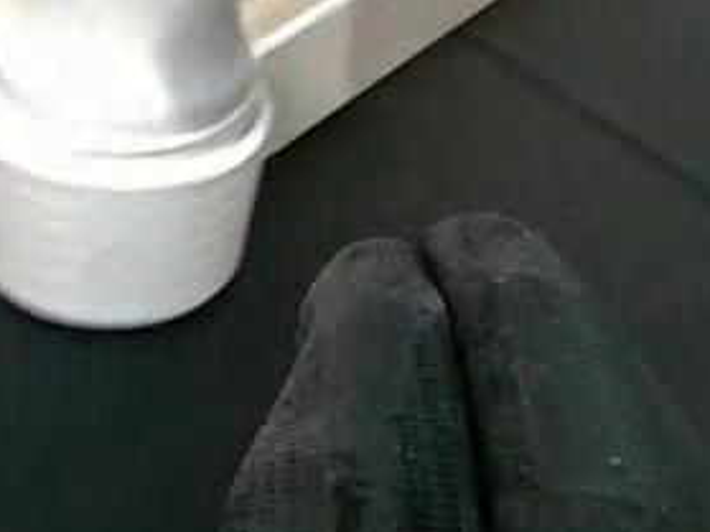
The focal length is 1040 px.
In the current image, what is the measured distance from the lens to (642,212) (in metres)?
0.264

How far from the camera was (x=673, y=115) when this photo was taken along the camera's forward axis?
307 millimetres

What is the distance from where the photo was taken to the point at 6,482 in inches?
6.54

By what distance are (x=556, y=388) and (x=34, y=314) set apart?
14.3 cm

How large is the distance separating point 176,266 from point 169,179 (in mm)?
19

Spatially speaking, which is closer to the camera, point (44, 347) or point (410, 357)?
point (410, 357)

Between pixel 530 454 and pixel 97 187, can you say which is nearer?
pixel 530 454

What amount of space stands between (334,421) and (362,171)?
0.188m

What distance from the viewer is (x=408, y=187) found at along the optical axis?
0.825 feet

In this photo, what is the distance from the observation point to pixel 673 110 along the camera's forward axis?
1.011 ft

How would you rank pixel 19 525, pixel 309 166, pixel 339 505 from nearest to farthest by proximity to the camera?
pixel 339 505
pixel 19 525
pixel 309 166

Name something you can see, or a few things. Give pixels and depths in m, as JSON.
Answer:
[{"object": "socket", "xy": [105, 240], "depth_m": 0.177}]

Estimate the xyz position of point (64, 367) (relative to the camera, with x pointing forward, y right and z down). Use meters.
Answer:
(0.185, -0.051, 0.017)

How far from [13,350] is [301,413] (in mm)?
128

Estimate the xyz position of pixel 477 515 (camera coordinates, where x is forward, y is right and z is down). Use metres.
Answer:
(0.065, 0.007, 0.015)

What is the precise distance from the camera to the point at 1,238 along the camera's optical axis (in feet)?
0.596

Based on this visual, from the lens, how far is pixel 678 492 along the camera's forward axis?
63 mm

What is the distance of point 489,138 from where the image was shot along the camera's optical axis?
0.277m
